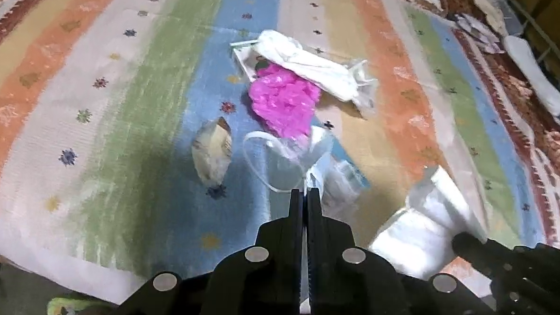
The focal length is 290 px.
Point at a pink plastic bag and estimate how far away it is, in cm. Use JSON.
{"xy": [284, 99], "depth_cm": 35.0}
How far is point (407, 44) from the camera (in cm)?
69.0
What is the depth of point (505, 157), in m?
0.542
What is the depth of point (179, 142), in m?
0.327
